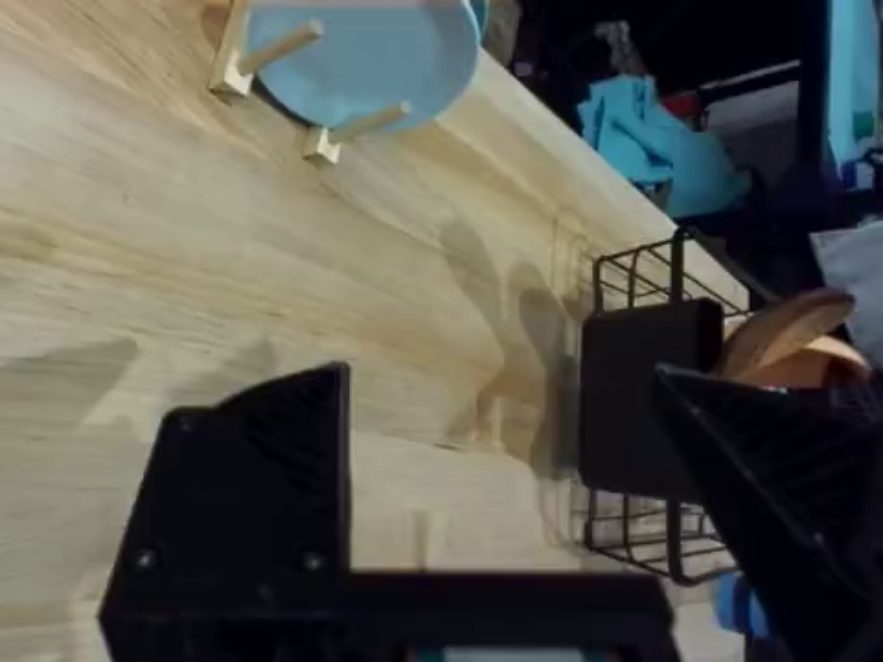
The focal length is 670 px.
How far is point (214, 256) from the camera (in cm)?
34.4
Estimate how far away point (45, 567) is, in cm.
27.7
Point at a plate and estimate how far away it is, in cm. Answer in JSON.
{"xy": [396, 52], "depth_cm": 33.0}
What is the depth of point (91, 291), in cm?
29.7
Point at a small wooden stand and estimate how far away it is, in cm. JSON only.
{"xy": [236, 63], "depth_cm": 33.8}
